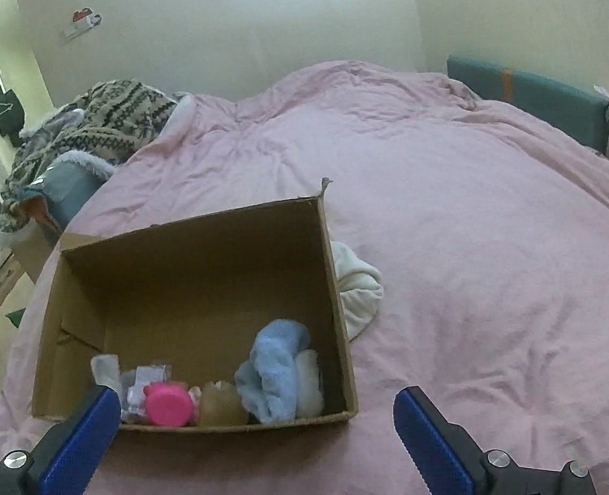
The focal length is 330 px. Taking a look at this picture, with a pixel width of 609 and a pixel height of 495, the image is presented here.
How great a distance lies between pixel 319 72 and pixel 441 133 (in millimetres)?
755

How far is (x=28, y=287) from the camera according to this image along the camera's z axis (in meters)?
1.535

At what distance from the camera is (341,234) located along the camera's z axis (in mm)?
498

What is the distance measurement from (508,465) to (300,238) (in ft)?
0.926

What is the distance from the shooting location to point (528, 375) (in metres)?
0.249

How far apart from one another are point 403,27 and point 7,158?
3.353 m

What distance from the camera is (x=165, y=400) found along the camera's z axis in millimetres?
251

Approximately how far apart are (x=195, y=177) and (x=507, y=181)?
0.716 m

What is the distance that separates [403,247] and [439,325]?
14.2cm

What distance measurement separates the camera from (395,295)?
0.379 metres

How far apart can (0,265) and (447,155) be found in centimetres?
314.1

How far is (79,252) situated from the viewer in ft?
0.960

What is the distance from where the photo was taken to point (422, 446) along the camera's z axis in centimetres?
7.9

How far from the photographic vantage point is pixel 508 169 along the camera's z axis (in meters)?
0.629

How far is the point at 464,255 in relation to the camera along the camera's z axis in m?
0.413

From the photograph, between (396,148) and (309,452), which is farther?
(396,148)

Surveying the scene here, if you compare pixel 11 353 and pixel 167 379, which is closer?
pixel 167 379

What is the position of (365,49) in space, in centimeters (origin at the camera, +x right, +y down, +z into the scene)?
(35.1, -105.0, 150.8)

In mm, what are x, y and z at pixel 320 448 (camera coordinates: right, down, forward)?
(18, 163, 236)

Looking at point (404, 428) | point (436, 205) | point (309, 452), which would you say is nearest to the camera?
point (404, 428)

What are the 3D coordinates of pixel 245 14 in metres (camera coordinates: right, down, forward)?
(-0.239, -1.185, 1.341)

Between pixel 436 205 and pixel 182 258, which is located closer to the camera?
pixel 182 258

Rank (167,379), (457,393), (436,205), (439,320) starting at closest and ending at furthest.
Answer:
1. (457,393)
2. (167,379)
3. (439,320)
4. (436,205)
